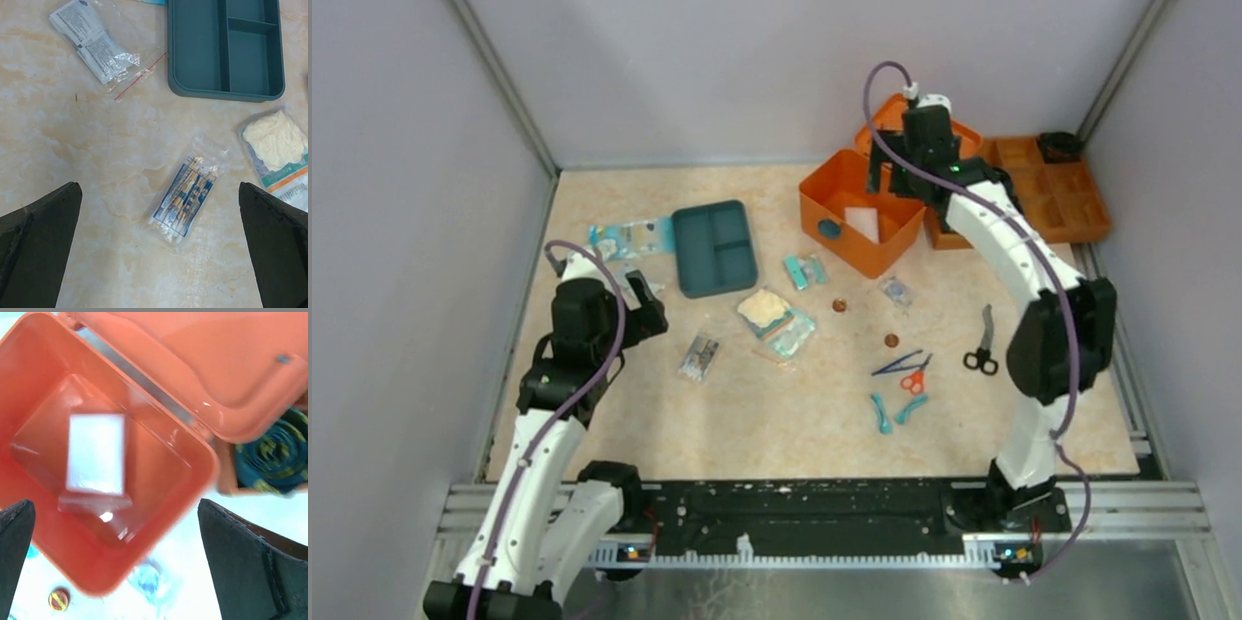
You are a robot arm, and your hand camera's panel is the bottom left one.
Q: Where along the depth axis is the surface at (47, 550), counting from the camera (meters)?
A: Roughly 0.221 meters
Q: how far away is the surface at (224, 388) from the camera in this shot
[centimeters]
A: Roughly 23.8 centimeters
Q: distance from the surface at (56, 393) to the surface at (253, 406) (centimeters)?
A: Roughly 24.0 centimeters
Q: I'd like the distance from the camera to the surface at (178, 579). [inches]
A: Roughly 13.4 inches
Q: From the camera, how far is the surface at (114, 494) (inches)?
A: Roughly 12.7 inches
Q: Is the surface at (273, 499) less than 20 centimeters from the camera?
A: No
